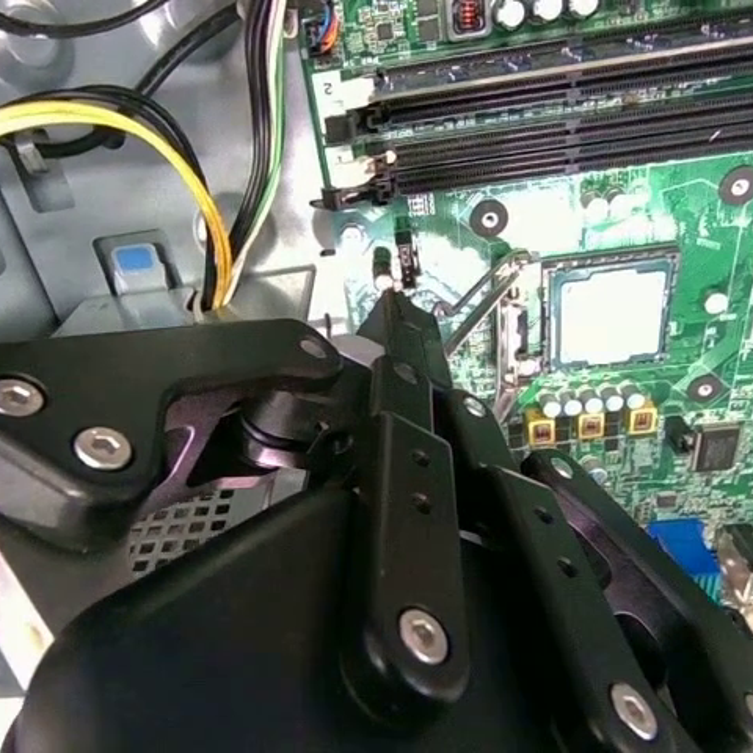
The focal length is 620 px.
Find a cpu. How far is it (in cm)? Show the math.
Pixel: (612, 308)
Endpoints: (550, 317), (667, 307)
Size in the image = sqrt((667 - 550)^2 + (317 - 307)^2) = 117 px
Actual size ≈ 3.8 cm
Distance from the camera = focal length * actual size / size in the image = 620 * 3.8 / 117 = 20.1 cm
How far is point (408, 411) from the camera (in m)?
0.111
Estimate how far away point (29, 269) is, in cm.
22.1
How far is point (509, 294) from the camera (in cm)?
20.8
